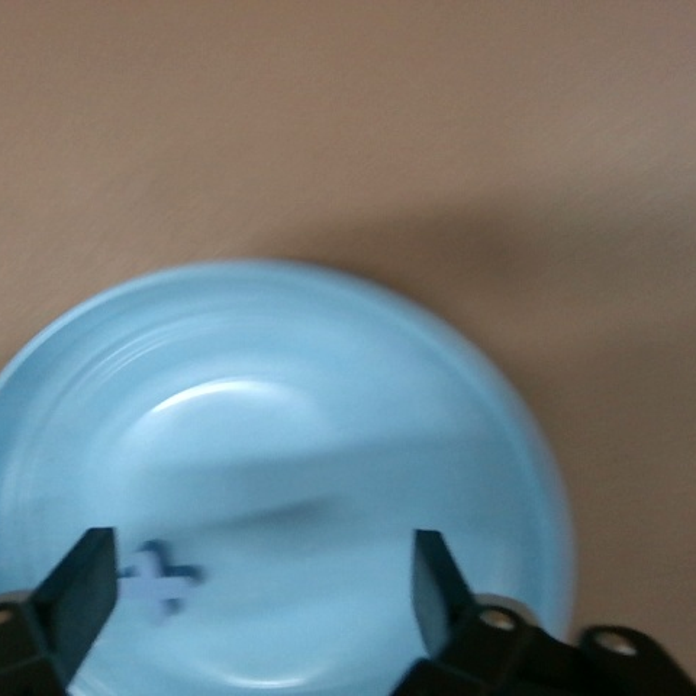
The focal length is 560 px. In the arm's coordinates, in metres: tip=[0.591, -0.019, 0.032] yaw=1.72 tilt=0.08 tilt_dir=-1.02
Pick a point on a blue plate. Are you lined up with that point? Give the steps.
Blue plate: at (267, 408)
Where the gripper would land: (276, 519)
Error right in the image: about -0.002 m
Error up in the image: about 0.040 m
Image right, in the arm's axes = (cos(yaw), sin(yaw)) = (cos(1.72), sin(1.72)) = (-0.149, 0.989)
Image up, in the arm's axes = (-sin(yaw), cos(yaw)) = (-0.989, -0.149)
Move = error right * image right + error up * image up = -0.002 * (-0.149, 0.989) + 0.040 * (-0.989, -0.149) = (-0.039, -0.008) m
Target = tip + move = (0.591, -0.019) + (-0.039, -0.008) = (0.552, -0.027) m
Distance to move = sqrt((-0.039)^2 + (-0.008)^2) = 0.040 m
Lined up (within 0.02 m)? 0.040 >= 0.02, so no
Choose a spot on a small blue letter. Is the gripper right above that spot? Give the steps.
Small blue letter: at (161, 579)
Where the gripper would land: (276, 519)
Error right in the image: about -0.040 m
Error up in the image: about -0.019 m
Image right, in the arm's axes = (cos(yaw), sin(yaw)) = (cos(1.72), sin(1.72)) = (-0.149, 0.989)
Image up, in the arm's axes = (-sin(yaw), cos(yaw)) = (-0.989, -0.149)
Move = error right * image right + error up * image up = -0.040 * (-0.149, 0.989) + (-0.019) * (-0.989, -0.149) = (0.025, -0.037) m
Target = tip + move = (0.591, -0.019) + (0.025, -0.037) = (0.616, -0.056) m
Distance to move = sqrt(0.025^2 + (-0.037)^2) = 0.045 m
Lined up (within 0.02 m)? 0.045 >= 0.02, so no
